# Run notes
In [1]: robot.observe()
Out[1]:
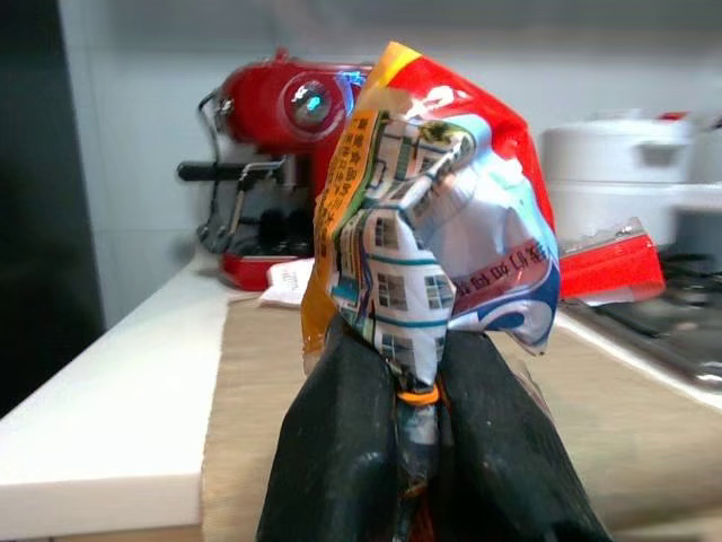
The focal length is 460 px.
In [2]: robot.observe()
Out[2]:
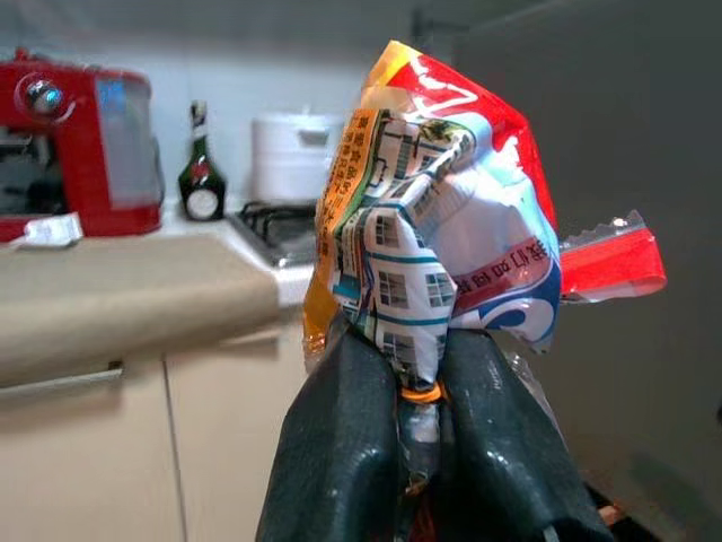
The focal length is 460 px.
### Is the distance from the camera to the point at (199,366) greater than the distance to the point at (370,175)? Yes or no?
Yes.

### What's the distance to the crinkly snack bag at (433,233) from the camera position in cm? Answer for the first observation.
7.0 centimetres.

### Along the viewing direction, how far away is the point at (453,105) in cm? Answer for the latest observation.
7.4 centimetres.

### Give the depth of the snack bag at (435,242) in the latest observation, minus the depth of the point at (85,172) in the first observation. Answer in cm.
-68.0 centimetres.

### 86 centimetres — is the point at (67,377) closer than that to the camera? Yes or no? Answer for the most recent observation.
Yes.

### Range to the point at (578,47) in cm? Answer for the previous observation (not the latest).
80.0 centimetres.

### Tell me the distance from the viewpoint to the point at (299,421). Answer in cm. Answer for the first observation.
6.2 centimetres.

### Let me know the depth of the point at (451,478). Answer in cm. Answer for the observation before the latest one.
6.2 centimetres.

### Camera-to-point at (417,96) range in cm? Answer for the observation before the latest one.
7.2 centimetres.

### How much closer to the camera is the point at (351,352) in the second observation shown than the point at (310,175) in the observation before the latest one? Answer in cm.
51.1 centimetres.

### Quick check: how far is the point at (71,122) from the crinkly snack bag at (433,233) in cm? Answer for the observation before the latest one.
83.7 centimetres.

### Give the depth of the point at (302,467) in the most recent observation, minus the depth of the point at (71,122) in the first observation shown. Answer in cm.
-66.1 centimetres.

